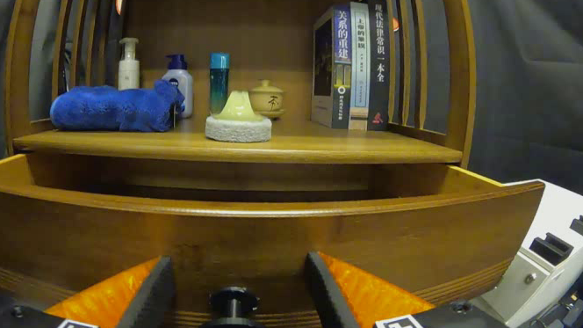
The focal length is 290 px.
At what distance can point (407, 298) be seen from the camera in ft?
0.33

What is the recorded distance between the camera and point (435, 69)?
3.333 ft

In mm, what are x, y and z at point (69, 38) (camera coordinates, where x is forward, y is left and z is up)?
(318, 351, 234)

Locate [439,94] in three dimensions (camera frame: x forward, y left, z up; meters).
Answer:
(1.039, -0.620, 0.307)

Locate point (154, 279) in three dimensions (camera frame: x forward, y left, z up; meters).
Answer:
(0.110, 0.059, -0.061)

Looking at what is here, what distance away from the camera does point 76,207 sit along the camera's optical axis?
0.395 feet

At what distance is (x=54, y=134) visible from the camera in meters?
0.27

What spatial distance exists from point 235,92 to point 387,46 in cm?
30.7

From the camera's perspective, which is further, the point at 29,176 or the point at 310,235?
the point at 29,176

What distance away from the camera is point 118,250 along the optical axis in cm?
13.0

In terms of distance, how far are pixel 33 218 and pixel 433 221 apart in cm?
24.6

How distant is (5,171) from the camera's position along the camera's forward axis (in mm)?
188

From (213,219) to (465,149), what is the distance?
1.029ft

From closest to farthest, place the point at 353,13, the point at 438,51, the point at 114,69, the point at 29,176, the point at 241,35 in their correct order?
the point at 29,176 < the point at 353,13 < the point at 114,69 < the point at 241,35 < the point at 438,51

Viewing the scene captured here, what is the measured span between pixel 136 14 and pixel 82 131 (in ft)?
1.32

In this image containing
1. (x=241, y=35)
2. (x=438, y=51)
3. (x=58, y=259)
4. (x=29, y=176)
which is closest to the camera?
(x=58, y=259)

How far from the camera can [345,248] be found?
0.15 m

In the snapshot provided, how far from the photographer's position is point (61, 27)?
0.27 metres

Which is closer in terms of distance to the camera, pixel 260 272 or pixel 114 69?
pixel 260 272

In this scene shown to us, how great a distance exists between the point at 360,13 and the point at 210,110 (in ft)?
1.19

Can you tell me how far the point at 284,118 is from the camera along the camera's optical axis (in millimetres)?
629

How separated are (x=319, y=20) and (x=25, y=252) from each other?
24.83 inches

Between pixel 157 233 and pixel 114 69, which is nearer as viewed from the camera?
pixel 157 233
